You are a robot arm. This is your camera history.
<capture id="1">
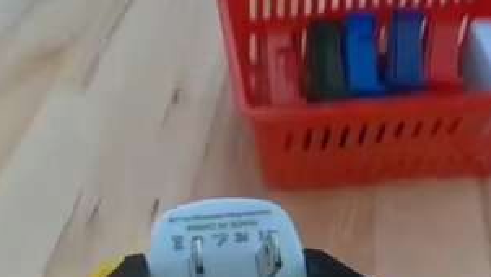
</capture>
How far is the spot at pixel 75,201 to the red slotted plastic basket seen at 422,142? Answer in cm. 15.0 cm
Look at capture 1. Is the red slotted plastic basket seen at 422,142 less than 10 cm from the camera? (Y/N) N
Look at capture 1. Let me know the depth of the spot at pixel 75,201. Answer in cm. 23.3 cm
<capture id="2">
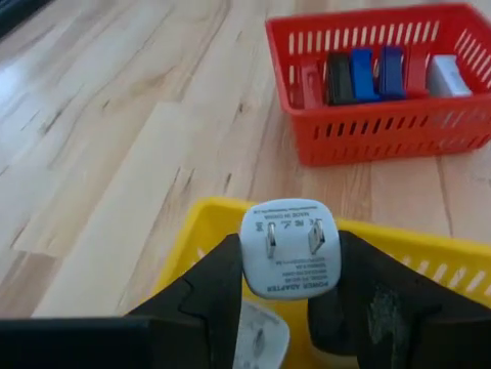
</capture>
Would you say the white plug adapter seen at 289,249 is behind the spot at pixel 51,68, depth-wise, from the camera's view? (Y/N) N
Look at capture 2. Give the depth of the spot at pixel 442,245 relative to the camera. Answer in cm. 11.8 cm
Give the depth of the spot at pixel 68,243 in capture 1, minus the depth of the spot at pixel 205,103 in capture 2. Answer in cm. -6.5 cm
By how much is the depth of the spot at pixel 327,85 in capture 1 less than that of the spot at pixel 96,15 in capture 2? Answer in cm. 17.4 cm
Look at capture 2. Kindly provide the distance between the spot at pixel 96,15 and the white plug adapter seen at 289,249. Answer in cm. 42.8 cm
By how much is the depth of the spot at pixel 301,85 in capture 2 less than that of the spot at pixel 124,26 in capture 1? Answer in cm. 11.1 cm
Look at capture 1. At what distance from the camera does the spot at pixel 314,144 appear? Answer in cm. 20.8 cm
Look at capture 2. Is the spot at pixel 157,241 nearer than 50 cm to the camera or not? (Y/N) Y
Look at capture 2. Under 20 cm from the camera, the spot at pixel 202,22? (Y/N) N
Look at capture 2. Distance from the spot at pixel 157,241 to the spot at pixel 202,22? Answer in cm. 28.0 cm
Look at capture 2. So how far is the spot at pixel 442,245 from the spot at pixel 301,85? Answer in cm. 14.6 cm
